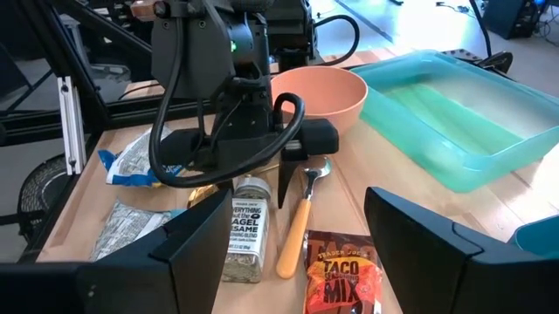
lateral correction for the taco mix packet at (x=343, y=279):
right
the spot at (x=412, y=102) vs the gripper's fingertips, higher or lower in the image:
higher
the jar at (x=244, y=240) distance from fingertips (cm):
17.8
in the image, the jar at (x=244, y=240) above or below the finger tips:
below
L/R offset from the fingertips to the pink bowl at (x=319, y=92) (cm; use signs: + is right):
5.7
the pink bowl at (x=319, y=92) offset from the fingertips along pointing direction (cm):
39.1
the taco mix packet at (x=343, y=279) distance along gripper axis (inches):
4.1
